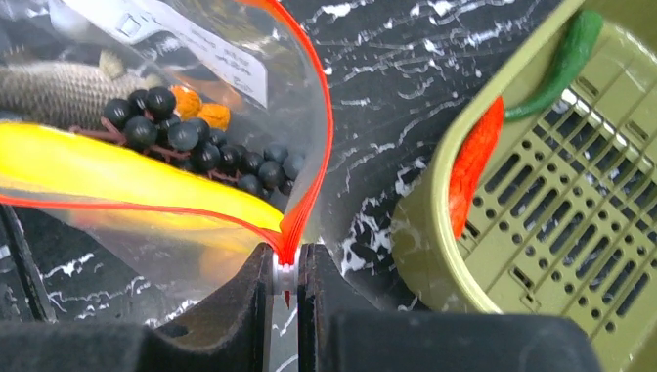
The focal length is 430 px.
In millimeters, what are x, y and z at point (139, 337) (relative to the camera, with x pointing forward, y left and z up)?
(33, 15, -12)

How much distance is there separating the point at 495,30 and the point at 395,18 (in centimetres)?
10.7

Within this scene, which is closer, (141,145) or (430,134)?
(141,145)

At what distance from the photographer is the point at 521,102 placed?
1.340ft

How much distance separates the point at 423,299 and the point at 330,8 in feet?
0.96

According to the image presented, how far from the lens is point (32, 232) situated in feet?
1.12

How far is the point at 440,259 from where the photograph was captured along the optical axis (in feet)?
0.72

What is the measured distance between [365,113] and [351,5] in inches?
4.55

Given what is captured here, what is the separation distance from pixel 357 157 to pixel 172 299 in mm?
204

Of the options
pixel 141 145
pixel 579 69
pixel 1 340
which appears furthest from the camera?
pixel 579 69

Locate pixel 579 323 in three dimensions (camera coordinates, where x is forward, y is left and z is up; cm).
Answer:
(37.0, -21.8, -12.0)

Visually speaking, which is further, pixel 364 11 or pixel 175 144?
pixel 364 11

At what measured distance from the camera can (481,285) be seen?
36.4 cm

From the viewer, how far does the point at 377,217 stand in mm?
388

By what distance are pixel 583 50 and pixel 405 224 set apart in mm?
249

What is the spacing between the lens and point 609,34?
43.8cm

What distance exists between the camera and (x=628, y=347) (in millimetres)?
370

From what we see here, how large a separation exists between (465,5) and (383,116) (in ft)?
0.52

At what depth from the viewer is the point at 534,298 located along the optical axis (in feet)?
1.21

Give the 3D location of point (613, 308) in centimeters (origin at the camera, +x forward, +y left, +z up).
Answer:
(37.8, -25.2, -10.9)

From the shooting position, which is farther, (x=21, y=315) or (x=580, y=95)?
(x=580, y=95)

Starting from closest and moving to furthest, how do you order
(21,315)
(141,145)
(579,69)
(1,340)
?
(1,340)
(141,145)
(21,315)
(579,69)

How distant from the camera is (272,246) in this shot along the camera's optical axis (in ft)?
0.45
